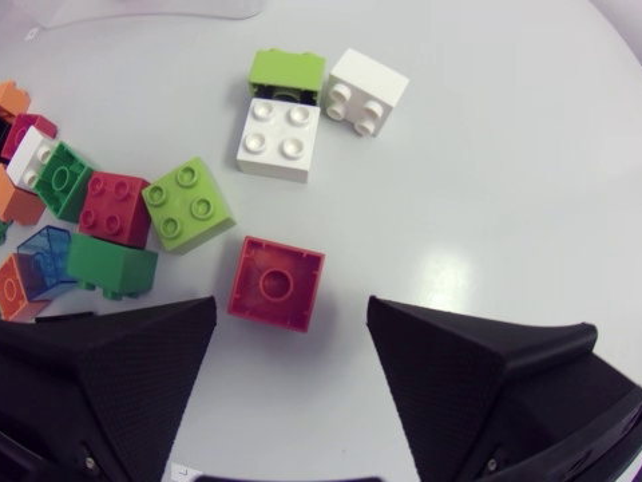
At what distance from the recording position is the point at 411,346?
0.265ft

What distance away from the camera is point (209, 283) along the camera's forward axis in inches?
5.24

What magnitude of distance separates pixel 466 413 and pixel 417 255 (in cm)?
9.5

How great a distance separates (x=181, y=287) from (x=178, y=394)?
64 mm

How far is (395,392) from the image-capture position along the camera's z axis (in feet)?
0.297

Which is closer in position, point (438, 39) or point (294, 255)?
point (294, 255)

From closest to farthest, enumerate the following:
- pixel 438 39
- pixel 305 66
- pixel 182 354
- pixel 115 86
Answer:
pixel 182 354 → pixel 305 66 → pixel 115 86 → pixel 438 39

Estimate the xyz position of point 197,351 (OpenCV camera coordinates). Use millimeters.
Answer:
(-41, 38, 93)

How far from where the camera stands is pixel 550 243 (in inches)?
5.94

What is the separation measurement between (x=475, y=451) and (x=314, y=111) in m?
0.134

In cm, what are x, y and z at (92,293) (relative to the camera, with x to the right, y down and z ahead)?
(-12.0, 3.0, 12.7)

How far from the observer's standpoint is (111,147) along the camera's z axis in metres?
0.135

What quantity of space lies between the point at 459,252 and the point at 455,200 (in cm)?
2.7

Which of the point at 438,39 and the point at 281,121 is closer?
the point at 281,121

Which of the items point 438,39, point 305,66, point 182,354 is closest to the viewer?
point 182,354

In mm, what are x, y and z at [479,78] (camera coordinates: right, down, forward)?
(106, -104, 159)

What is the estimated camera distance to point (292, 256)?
119 mm

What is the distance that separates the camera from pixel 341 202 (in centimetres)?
14.2

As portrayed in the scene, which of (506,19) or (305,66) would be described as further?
(506,19)

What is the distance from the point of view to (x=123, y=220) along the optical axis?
11.4 centimetres

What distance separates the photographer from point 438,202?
5.76 inches

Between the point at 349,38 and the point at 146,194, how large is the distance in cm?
14.4

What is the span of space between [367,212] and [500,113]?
0.116m
